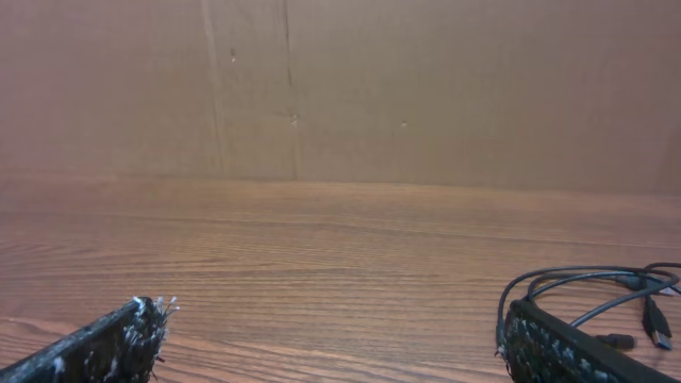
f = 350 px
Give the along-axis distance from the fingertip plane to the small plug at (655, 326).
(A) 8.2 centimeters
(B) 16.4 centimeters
(B) 16.4 centimeters
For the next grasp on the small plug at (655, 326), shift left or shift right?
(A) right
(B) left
(A) right
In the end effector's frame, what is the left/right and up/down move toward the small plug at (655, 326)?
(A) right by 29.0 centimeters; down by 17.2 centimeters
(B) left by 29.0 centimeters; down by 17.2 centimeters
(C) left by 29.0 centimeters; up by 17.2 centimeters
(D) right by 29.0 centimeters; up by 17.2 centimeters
(A) right by 29.0 centimeters; down by 17.2 centimeters
